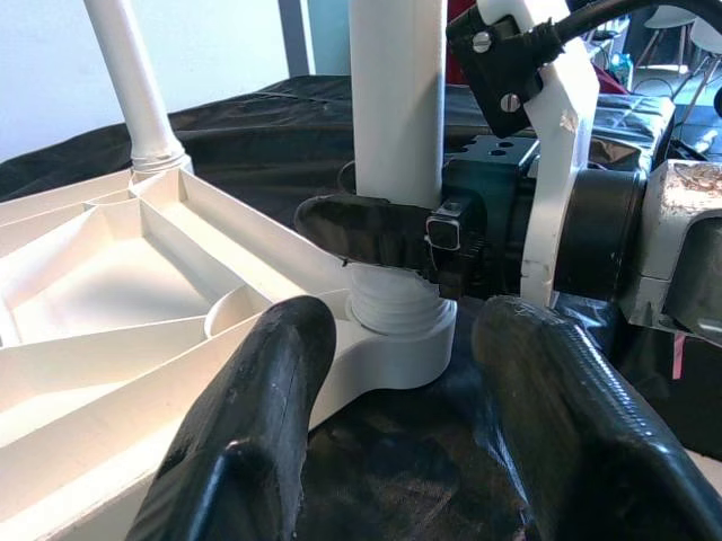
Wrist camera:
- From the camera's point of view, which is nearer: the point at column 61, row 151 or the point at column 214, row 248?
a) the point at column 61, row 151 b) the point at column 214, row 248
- b) the point at column 214, row 248
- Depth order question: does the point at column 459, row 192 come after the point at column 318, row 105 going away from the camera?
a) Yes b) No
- b) No
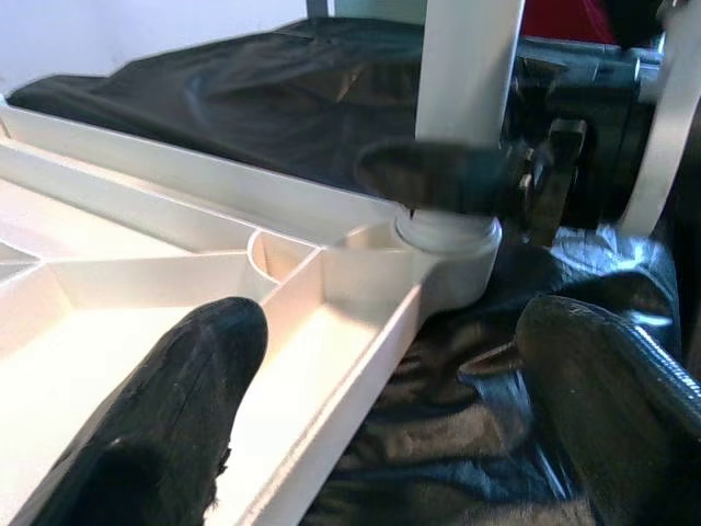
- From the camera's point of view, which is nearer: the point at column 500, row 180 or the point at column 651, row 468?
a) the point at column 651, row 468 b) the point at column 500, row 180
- a) the point at column 651, row 468
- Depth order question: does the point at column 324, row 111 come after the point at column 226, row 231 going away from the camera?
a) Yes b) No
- a) Yes
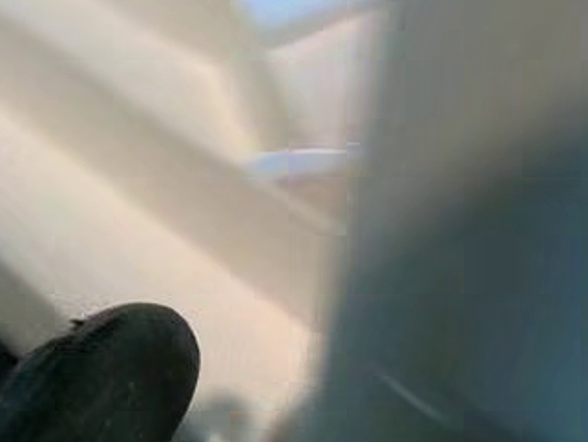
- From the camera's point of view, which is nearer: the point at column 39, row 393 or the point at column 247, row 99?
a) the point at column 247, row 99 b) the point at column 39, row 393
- b) the point at column 39, row 393
